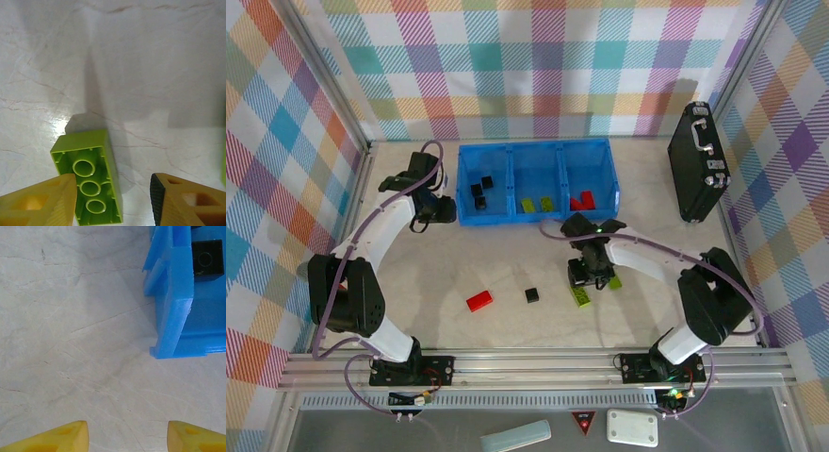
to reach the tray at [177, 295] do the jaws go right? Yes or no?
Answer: Yes
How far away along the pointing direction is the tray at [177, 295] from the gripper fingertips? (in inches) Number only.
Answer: 1.5
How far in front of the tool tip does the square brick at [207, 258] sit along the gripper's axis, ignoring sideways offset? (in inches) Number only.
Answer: 5.5
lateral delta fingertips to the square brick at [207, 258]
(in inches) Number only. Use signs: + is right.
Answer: 2.9
